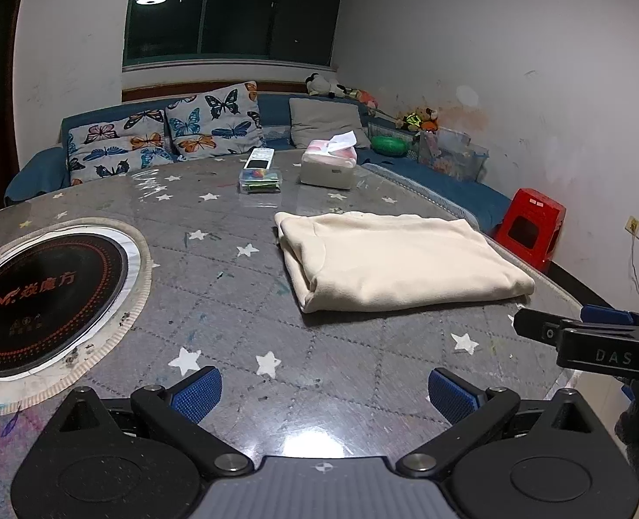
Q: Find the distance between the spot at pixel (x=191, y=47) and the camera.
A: Depth: 2.18 metres.
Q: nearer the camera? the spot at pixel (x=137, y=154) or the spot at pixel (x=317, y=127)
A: Pretty sure it's the spot at pixel (x=137, y=154).
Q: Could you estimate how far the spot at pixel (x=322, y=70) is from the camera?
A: It's about 2.85 metres away.
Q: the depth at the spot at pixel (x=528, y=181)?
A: Maybe 1.73 metres.
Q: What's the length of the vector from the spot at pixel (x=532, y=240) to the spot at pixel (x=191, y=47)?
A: ~2.91 metres
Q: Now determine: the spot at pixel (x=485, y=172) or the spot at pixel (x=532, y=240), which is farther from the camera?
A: The spot at pixel (x=485, y=172) is farther.
